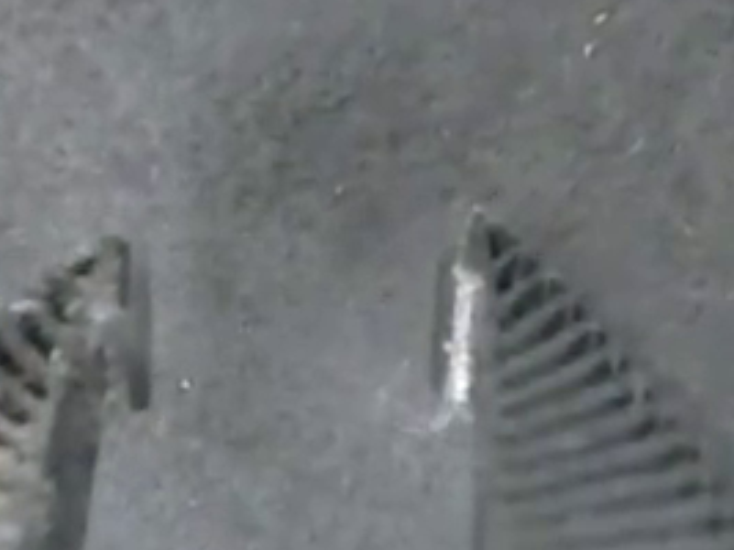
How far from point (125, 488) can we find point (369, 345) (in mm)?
32

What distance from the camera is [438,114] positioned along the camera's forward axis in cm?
13.1

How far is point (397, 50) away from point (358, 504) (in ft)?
0.174

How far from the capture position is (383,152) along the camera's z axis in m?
0.132

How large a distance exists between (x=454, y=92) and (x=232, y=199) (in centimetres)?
2.6

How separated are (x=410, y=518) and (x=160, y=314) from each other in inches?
1.50

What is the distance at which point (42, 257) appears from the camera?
5.15 inches

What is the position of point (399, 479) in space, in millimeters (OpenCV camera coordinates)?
(4, 23, 147)

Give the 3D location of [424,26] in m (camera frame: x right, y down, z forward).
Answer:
(0.006, -0.025, 0.127)

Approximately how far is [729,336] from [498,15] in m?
0.046

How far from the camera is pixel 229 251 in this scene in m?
0.134

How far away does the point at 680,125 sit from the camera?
0.443ft

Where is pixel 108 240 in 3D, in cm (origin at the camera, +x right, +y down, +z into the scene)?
(-2.6, -0.3, 12.6)

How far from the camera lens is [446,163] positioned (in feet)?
0.437

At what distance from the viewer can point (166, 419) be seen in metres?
0.140

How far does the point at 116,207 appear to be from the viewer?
0.427 ft

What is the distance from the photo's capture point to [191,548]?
14.7 centimetres

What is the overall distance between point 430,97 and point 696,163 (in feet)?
0.098
